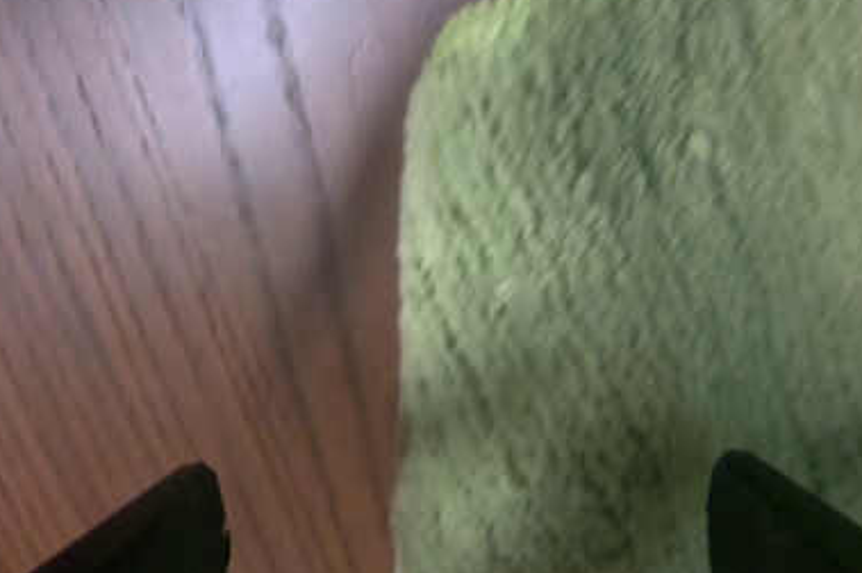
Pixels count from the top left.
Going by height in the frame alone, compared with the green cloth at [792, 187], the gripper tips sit lower.
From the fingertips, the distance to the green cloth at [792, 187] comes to 6.1 cm.
